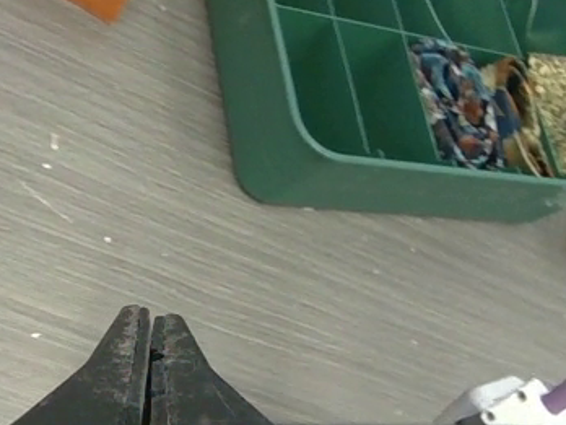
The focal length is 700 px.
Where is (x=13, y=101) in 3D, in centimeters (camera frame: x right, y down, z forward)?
(-15.9, -6.6, 39.9)

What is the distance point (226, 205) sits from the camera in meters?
0.45

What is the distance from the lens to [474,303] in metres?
0.54

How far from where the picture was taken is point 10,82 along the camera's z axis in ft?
1.32

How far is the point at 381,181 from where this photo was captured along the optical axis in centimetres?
44.9

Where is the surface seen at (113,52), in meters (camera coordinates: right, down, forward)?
(-0.112, -0.105, 0.453)

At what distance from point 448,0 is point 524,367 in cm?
30.4

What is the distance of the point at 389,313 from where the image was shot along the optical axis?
0.49 metres

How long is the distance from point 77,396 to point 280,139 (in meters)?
0.33

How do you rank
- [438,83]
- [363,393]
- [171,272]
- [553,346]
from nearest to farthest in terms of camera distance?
[171,272]
[363,393]
[438,83]
[553,346]

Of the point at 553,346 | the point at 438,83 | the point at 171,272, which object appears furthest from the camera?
the point at 553,346

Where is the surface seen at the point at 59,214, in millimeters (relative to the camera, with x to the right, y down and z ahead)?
(-128, 0, 387)

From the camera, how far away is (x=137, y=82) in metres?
0.45

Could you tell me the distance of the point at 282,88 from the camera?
0.41m

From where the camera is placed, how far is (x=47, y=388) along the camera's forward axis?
34.5cm

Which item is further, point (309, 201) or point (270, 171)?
point (309, 201)

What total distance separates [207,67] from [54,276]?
0.20 m

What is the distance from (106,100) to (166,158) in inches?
2.09

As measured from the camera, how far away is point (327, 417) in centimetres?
43.2

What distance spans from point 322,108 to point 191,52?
10.0cm

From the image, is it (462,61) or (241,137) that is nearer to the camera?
(241,137)

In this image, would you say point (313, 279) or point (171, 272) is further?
point (313, 279)

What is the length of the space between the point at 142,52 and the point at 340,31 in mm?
133
